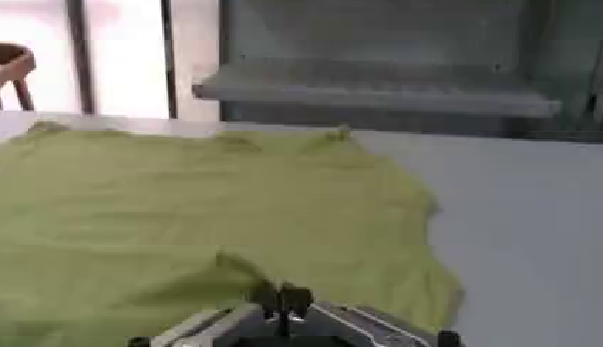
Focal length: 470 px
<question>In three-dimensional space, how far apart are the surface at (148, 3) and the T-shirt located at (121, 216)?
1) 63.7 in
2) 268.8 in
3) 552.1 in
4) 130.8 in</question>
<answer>1)</answer>
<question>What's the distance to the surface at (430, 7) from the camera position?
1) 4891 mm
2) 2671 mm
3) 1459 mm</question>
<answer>3)</answer>
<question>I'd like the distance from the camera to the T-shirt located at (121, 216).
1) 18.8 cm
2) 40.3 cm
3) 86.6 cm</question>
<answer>2)</answer>
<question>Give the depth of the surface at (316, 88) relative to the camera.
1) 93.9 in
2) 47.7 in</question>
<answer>2)</answer>
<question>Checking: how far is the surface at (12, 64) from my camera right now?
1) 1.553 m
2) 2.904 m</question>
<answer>1)</answer>
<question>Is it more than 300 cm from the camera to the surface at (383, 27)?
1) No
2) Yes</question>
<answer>1)</answer>
